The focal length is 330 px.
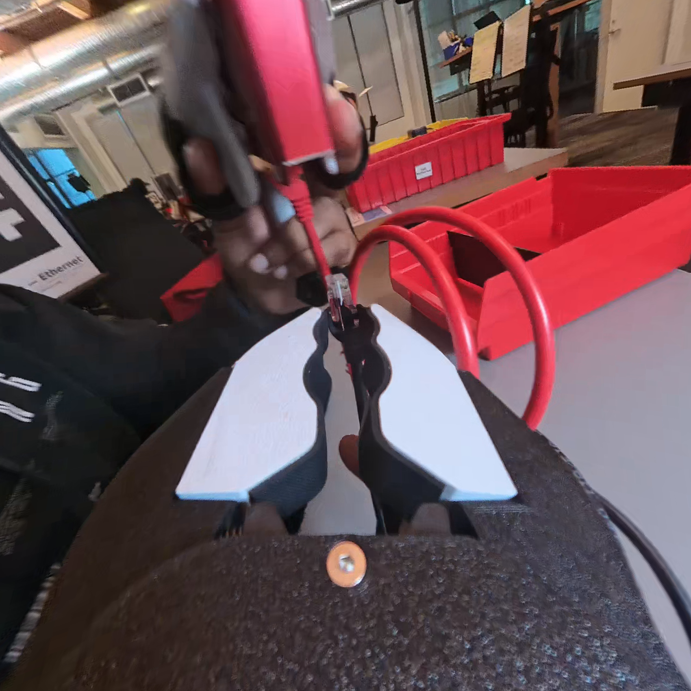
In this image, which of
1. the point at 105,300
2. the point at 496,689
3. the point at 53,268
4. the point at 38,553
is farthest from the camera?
the point at 105,300

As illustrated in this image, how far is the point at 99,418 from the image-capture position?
306 mm

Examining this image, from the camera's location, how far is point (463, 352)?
11.4 centimetres

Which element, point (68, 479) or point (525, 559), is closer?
point (525, 559)

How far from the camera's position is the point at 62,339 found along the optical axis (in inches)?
12.17

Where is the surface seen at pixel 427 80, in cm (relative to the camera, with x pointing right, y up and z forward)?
(97.8, 319.3, 379.8)

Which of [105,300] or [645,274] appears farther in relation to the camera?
[105,300]

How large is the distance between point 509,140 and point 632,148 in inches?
41.16

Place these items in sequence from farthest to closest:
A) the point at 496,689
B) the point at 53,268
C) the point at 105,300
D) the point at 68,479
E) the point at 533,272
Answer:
the point at 105,300
the point at 53,268
the point at 533,272
the point at 68,479
the point at 496,689

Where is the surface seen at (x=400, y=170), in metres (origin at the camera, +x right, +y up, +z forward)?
(0.136, 0.434, 0.787)

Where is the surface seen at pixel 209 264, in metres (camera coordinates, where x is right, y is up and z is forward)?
(-0.476, 0.288, 1.132)

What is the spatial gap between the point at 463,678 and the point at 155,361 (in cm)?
37.7

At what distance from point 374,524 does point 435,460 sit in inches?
8.45

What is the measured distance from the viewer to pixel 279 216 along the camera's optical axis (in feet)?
0.607

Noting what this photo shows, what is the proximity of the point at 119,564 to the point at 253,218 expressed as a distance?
17.7cm

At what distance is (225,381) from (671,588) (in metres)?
0.251

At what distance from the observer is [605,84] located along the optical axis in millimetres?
4262

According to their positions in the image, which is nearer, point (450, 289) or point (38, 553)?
point (450, 289)

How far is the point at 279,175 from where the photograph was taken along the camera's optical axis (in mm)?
126

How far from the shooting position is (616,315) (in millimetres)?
345

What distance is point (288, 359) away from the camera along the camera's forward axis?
0.099 metres

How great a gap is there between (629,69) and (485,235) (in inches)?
242.63

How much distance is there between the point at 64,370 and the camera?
301mm
